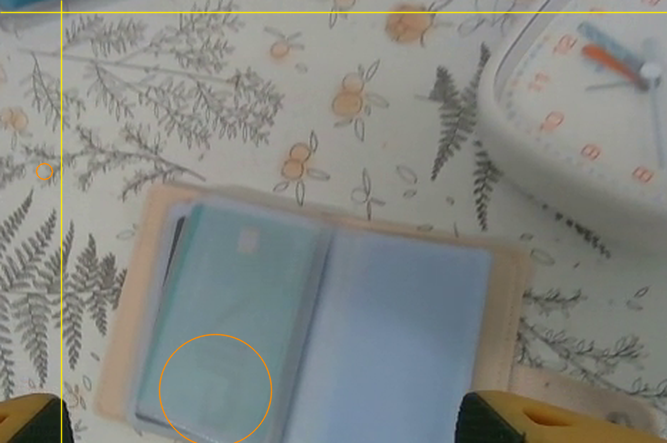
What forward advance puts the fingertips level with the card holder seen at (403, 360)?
9.6 cm.
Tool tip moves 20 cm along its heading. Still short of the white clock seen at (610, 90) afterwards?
No.
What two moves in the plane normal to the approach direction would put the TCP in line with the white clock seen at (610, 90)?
11.6 cm right; 2.8 cm up.
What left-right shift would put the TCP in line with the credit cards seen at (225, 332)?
1.5 cm left.
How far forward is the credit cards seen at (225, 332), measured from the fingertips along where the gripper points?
11.4 cm.
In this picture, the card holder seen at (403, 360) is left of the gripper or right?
Right.
